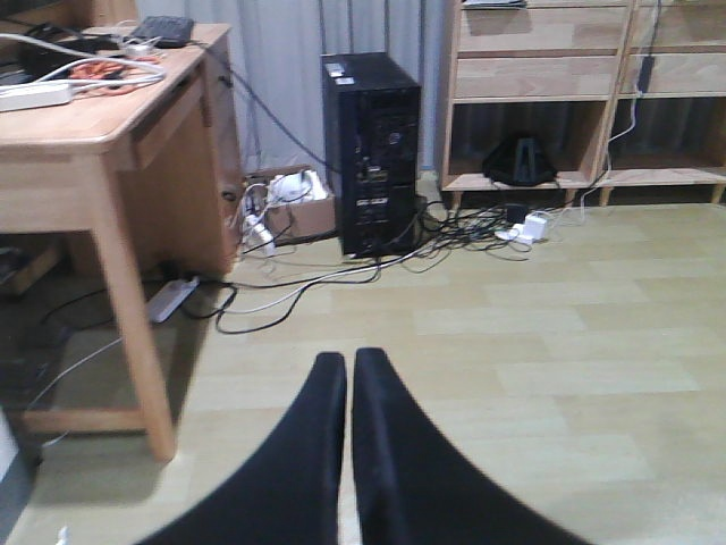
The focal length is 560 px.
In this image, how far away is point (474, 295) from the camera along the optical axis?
1.773m

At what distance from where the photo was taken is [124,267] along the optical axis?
1015mm

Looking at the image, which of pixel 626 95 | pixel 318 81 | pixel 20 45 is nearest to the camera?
pixel 20 45

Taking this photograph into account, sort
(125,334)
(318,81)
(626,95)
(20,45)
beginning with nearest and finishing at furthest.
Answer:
(125,334), (20,45), (626,95), (318,81)

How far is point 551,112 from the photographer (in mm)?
2433

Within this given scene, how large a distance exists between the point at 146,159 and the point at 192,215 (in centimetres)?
71.8

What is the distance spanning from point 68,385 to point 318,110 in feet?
4.967

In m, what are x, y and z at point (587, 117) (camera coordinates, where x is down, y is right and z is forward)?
(-0.525, 0.944, 2.237)

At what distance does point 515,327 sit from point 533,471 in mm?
497

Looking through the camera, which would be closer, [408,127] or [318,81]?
[408,127]

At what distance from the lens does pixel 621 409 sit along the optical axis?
134.9 cm

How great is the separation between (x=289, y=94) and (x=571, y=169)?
48.34 inches

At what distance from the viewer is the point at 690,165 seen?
234.6 cm

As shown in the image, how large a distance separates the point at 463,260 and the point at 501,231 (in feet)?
0.835

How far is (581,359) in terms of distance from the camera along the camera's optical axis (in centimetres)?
150.3

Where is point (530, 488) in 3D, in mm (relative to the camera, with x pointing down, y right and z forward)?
(497, 376, 1172)

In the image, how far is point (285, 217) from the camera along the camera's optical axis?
2.040 metres

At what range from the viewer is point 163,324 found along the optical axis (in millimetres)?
1685

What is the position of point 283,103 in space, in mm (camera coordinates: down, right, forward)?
(-636, -290, 2449)

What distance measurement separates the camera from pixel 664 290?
1765mm

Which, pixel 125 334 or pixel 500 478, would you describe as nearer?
pixel 125 334

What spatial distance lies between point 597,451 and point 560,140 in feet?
5.272

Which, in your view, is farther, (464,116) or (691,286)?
(464,116)
